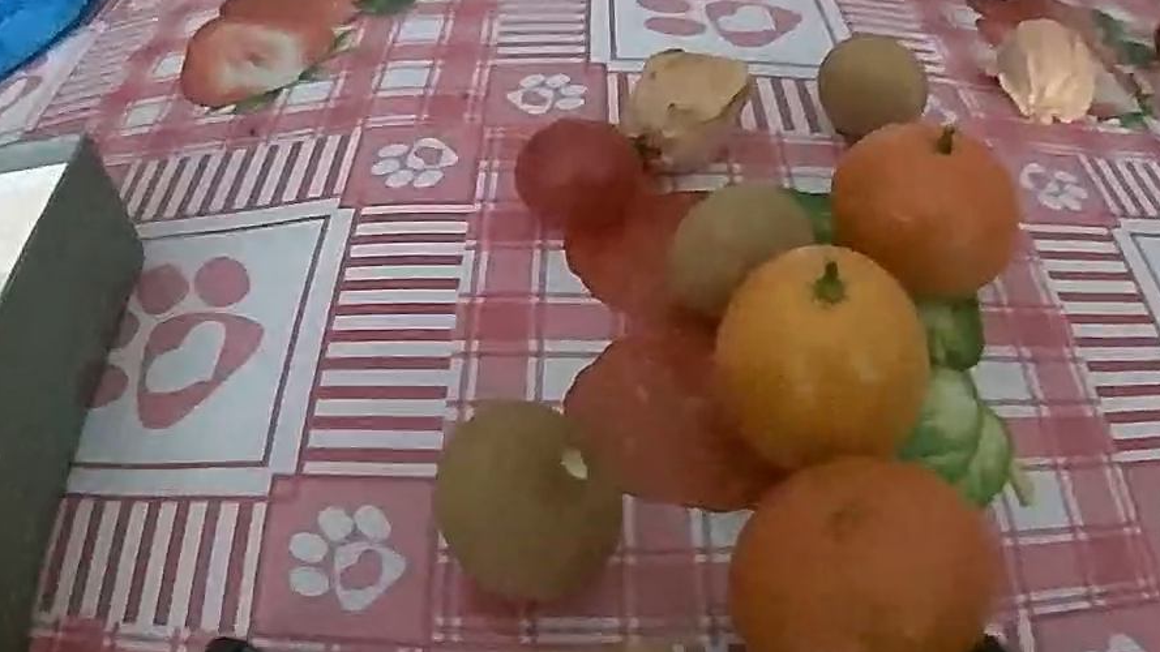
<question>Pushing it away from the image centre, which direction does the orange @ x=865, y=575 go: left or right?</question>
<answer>Right</answer>
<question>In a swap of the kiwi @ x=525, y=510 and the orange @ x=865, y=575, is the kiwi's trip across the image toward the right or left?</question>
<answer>Right</answer>
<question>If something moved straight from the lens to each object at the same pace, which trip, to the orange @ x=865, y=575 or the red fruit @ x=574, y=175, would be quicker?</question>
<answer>The orange</answer>
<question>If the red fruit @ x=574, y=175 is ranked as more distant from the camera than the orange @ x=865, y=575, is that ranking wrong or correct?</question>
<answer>Correct</answer>
